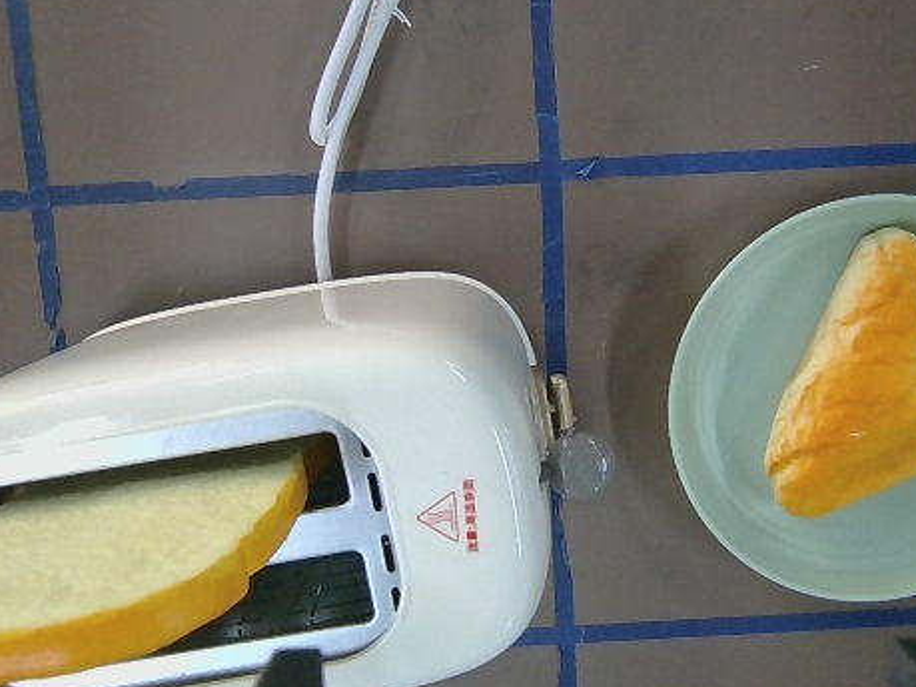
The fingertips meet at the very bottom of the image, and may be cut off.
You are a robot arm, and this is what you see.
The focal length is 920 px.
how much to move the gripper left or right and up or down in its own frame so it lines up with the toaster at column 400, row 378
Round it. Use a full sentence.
To center the toaster at column 400, row 378 on the tool axis, the gripper moves 5 cm to the left and 3 cm up.
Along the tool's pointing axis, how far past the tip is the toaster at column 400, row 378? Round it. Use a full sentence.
The axial distance from the jaws to the toaster at column 400, row 378 is 14 cm.
